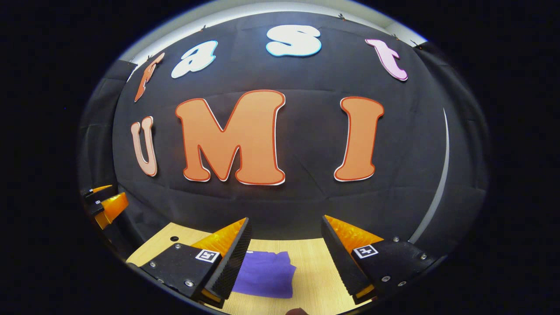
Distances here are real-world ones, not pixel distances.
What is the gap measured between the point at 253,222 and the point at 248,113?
0.415 m

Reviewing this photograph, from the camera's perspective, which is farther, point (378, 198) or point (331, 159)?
point (378, 198)

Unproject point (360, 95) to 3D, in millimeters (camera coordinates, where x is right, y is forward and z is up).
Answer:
(241, 333, 227)

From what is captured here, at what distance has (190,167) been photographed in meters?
0.394

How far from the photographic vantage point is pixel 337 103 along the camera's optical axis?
13.51 inches

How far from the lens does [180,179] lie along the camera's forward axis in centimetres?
41.4

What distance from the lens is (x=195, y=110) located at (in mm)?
340

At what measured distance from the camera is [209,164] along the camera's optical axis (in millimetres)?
389

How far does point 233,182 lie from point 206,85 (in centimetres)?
35.8

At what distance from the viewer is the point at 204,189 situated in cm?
42.3

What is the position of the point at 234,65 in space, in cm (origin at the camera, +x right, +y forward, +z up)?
(-14.1, 31.5, 32.6)

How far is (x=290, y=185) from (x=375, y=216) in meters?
0.425

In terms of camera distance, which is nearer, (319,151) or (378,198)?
(319,151)

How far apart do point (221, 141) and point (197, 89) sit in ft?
0.718

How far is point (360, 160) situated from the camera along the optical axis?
1.281 ft

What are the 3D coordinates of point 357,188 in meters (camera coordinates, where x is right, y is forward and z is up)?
(0.257, 0.420, -0.104)

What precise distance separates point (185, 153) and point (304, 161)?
0.375 metres

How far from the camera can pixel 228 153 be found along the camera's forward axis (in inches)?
14.84

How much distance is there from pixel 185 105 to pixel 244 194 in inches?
14.94

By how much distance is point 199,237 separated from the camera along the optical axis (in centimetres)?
51.7
